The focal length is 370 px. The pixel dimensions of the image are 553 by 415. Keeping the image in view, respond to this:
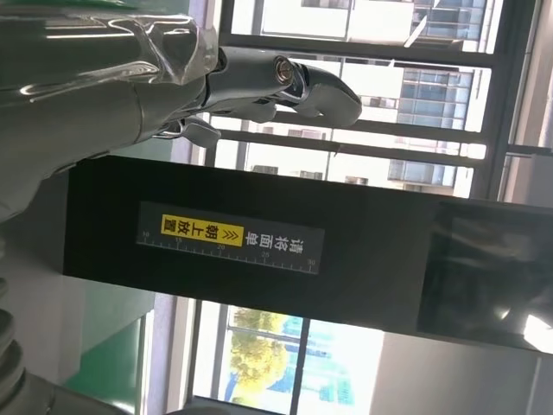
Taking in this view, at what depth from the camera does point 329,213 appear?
0.385 m

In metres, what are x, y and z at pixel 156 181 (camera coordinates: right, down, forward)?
(-0.131, -0.028, 0.405)

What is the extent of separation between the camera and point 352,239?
1.255 feet

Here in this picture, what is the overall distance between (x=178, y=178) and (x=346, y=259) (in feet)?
0.651

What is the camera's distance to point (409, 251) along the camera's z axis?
37.6 cm

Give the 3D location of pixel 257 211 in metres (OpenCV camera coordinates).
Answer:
(-0.020, 0.004, 0.393)

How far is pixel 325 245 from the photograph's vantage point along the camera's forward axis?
386 mm

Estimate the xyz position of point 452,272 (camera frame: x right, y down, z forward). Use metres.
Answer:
(0.175, 0.065, 0.373)

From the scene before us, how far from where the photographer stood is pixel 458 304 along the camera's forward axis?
375 millimetres

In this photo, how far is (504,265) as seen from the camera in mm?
369

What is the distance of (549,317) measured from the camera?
37.1 centimetres

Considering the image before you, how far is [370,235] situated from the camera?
0.380 meters

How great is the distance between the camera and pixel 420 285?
1.237 feet
